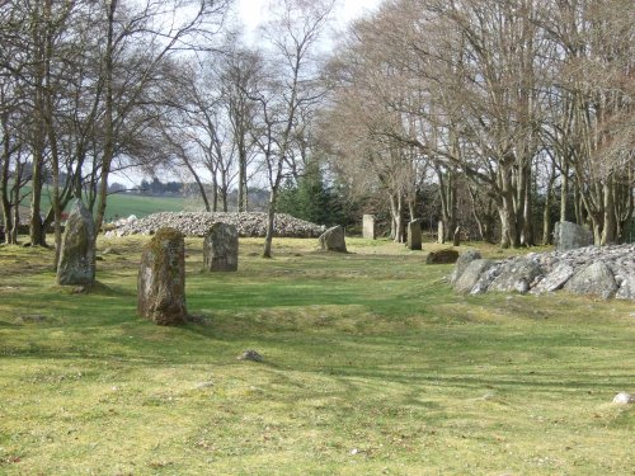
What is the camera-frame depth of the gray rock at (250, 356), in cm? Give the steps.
Edges: (237, 356), (263, 359)
Physical span parallel to the image plane ≈ 36.8 cm
Span in pixels = sqrt((263 - 237)^2 + (359 - 356)^2) = 26 px
Focal length ≈ 740 px
Distance from the camera = focal length * physical span / span in pixels = 740 * 36.8 / 26 = 1047.4 cm
